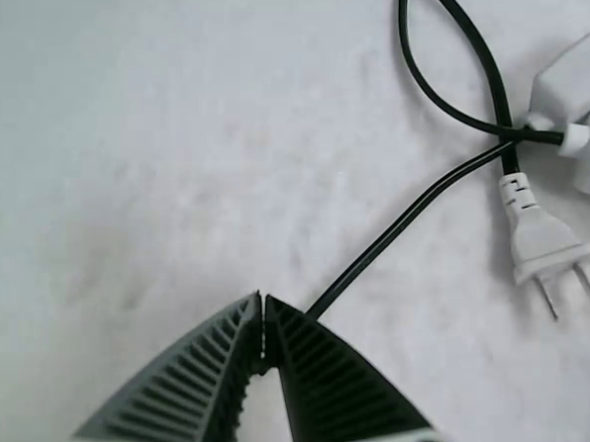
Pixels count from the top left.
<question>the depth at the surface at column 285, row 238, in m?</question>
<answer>About 0.154 m</answer>
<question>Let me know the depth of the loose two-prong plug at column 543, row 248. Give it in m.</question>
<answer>About 0.134 m</answer>
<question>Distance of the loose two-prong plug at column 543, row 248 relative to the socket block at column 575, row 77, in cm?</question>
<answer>About 4.9 cm</answer>
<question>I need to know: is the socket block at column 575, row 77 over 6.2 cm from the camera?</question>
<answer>Yep</answer>
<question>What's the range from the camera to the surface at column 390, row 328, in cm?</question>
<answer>About 14.1 cm</answer>
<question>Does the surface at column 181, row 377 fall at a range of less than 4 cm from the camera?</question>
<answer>Nope</answer>
